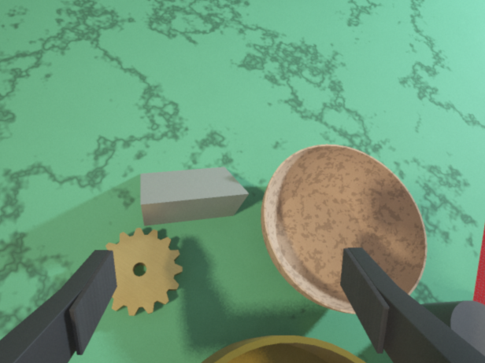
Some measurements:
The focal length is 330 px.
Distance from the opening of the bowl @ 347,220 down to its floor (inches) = 1.5 inches
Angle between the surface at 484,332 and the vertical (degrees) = 90 degrees
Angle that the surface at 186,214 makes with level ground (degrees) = 90 degrees
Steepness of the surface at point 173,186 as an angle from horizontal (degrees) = 50 degrees
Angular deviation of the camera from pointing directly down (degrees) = 26 degrees
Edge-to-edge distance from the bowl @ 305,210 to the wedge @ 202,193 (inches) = 0.4 inches
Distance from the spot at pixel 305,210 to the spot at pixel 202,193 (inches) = 3.4 inches
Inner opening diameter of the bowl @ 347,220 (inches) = 4.0 inches
